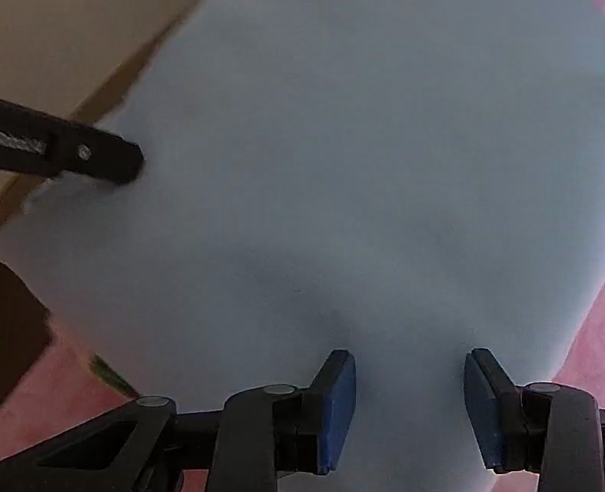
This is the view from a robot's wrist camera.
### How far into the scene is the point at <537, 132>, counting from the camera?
Roughly 21.5 centimeters from the viewpoint.

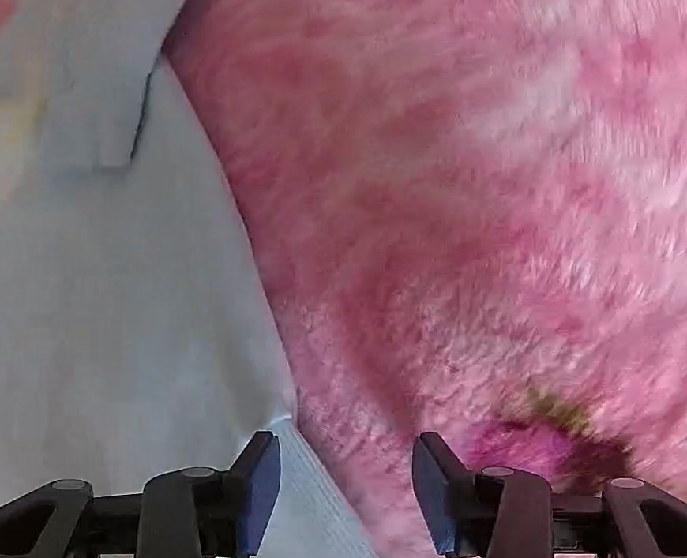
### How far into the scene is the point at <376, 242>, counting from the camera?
Roughly 19.4 centimeters from the viewpoint.

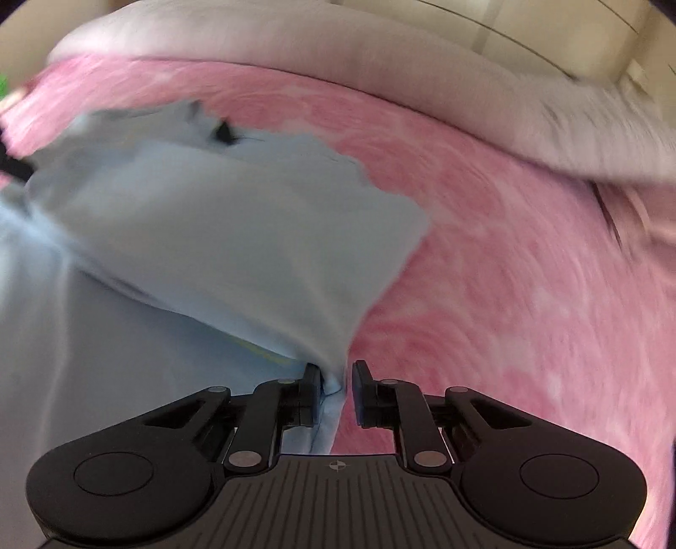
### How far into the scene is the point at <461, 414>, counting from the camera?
Roughly 7.4 centimeters from the viewpoint.

